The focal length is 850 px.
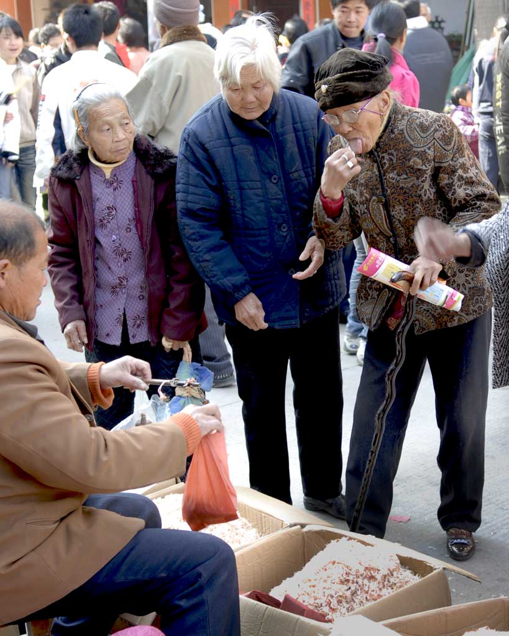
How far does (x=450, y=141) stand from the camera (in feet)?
8.80

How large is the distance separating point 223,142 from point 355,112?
580 mm

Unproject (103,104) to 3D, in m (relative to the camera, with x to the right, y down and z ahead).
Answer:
(-0.55, -0.78, 3.11)

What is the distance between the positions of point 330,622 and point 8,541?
100 cm

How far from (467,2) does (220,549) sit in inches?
513

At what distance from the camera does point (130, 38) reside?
7.83m

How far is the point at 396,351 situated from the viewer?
2680 millimetres

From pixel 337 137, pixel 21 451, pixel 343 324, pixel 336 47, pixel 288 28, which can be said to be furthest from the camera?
pixel 288 28

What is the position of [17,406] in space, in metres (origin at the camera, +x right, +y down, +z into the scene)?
(-0.50, 0.19, 1.79)

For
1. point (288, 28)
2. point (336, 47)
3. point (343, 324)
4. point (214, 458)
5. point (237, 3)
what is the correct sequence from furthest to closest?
1. point (237, 3)
2. point (288, 28)
3. point (343, 324)
4. point (336, 47)
5. point (214, 458)

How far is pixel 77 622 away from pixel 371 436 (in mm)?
1217

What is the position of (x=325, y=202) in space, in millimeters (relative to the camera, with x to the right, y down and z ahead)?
(237, -382, 2807)

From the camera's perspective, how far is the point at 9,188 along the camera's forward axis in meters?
7.60

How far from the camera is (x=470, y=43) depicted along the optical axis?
12445 mm

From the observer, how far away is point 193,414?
2107 mm

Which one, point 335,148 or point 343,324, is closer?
point 335,148

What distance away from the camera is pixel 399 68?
5.27 meters

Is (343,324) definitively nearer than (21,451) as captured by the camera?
No

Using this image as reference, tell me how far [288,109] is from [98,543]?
1.77 m

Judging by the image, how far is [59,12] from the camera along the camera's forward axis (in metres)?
17.4

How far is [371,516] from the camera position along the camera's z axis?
3037mm

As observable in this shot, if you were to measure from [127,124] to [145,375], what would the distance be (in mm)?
1189
